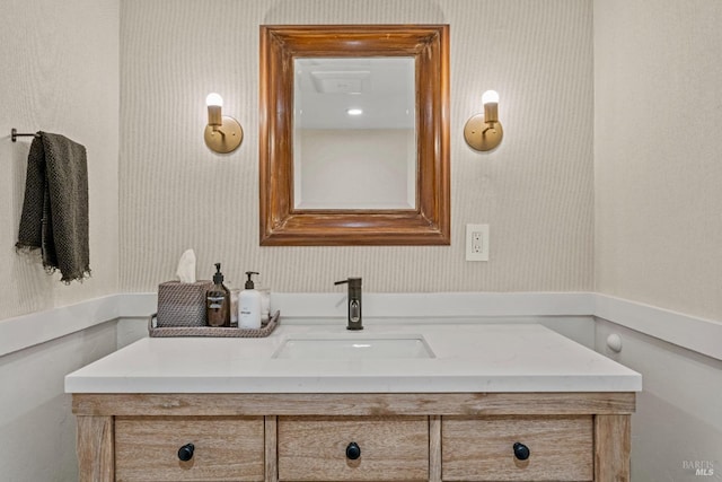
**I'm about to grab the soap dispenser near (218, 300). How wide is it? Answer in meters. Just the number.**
0.07

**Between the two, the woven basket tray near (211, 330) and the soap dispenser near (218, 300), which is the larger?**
woven basket tray

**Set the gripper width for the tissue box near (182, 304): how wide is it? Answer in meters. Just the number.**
0.13

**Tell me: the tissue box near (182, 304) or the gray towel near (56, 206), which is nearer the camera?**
gray towel

